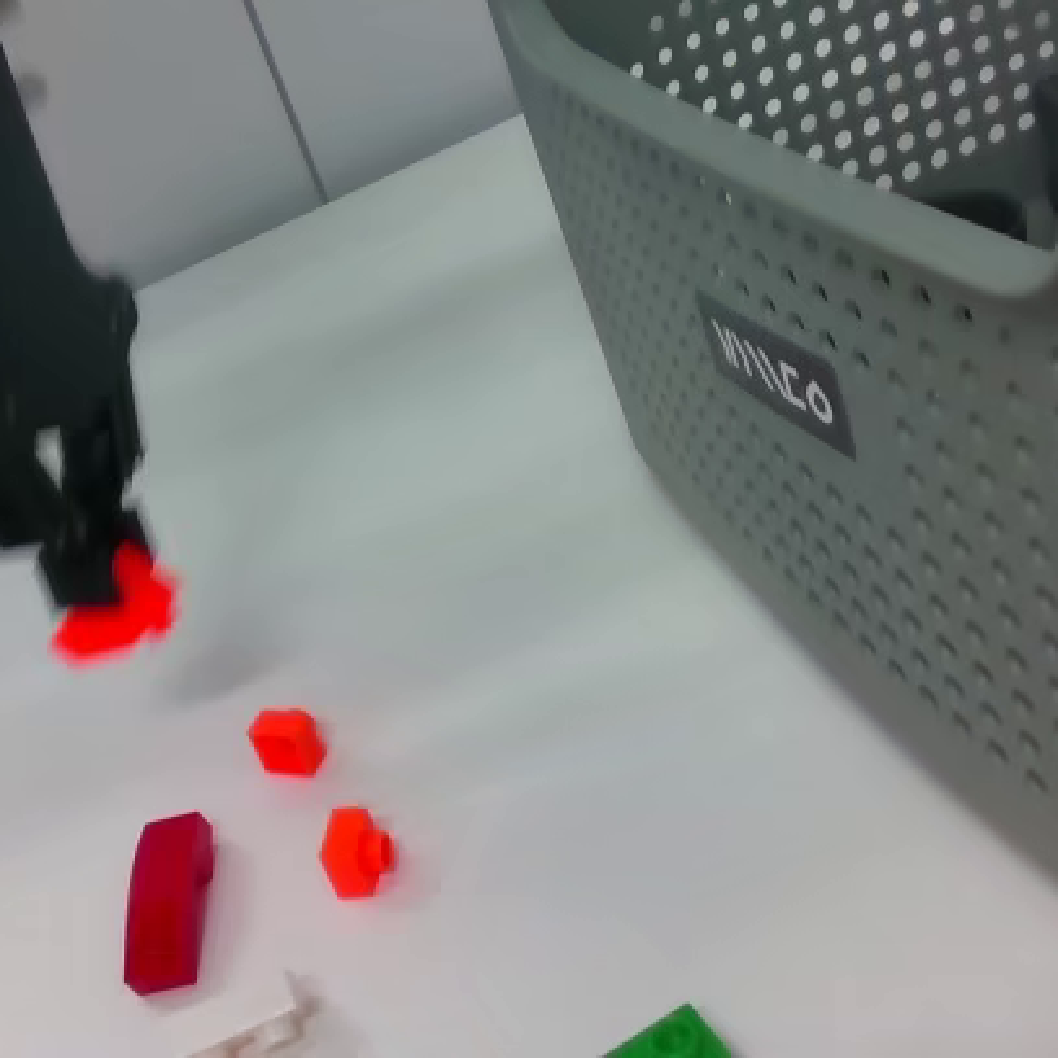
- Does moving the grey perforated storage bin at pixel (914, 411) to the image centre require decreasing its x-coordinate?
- yes
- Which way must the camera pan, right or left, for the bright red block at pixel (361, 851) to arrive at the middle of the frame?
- left
